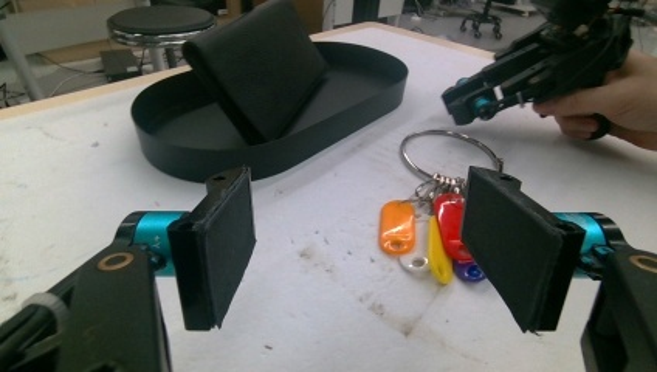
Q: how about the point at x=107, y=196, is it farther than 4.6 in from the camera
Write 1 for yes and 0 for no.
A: 1
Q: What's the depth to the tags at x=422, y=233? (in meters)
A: 0.219 m
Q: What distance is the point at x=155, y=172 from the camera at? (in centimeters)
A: 25.2 cm
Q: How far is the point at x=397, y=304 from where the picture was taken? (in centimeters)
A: 17.8 cm
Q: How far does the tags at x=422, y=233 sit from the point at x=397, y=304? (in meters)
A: 0.058 m
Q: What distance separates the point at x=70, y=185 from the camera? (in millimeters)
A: 235 mm
